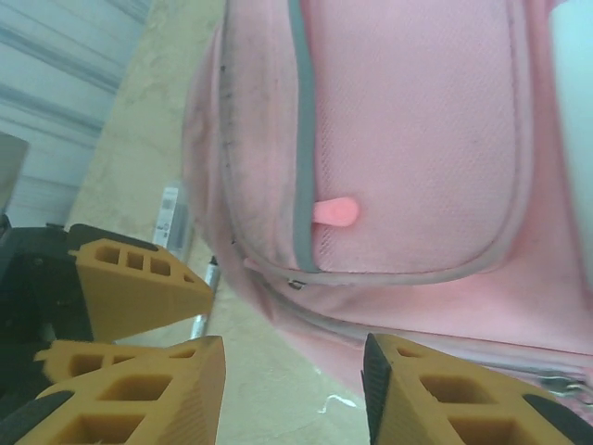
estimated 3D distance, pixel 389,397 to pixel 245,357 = 24cm.
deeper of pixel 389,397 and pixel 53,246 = Pixel 53,246.
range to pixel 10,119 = 47cm.
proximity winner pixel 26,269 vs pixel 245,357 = Pixel 26,269.
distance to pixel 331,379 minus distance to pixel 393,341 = 16cm.
